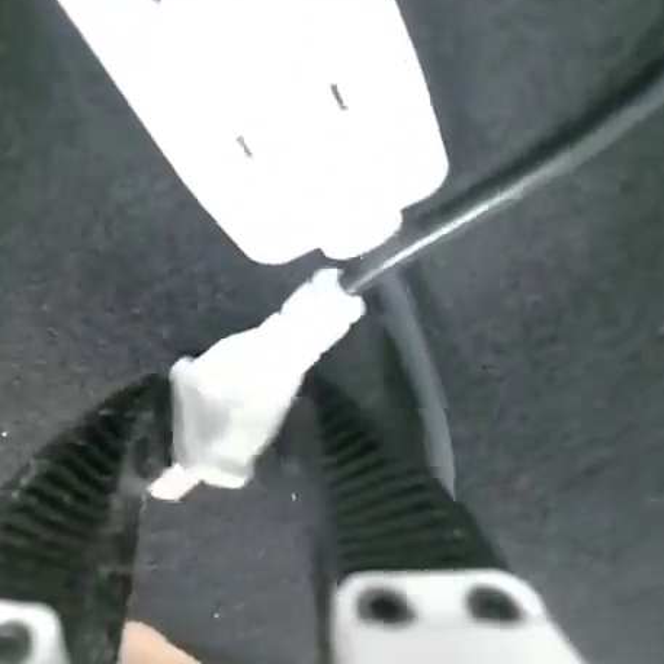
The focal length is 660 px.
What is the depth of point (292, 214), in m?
0.101
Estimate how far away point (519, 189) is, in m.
0.100
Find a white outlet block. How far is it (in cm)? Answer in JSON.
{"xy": [259, 98], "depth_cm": 9.2}
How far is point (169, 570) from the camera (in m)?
0.160
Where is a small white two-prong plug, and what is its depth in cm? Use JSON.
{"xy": [214, 419], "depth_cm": 12.0}
